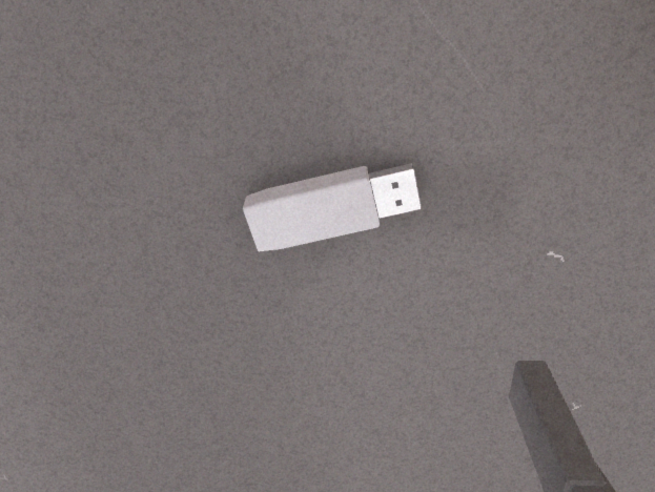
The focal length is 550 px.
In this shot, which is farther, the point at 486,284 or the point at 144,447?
the point at 144,447

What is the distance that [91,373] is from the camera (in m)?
0.188

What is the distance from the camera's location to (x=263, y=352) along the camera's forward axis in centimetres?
18.3

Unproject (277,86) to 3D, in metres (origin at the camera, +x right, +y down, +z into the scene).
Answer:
(-0.013, -0.041, 0.141)

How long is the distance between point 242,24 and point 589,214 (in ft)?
0.358

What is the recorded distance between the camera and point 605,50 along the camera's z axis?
0.448ft

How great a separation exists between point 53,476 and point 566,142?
0.214 meters

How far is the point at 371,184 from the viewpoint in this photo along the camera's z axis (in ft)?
0.480

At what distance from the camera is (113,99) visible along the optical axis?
5.63 inches

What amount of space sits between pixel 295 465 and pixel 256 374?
0.046 meters

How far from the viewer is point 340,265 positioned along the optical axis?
6.58 inches

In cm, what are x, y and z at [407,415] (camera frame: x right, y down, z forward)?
(2.9, 6.1, 19.7)

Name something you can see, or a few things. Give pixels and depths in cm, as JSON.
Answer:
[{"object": "USB stick", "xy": [329, 205], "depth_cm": 14.6}]

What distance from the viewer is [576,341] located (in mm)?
181

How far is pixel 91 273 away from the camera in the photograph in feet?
0.553

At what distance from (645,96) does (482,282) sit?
6.7cm

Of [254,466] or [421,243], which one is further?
[254,466]
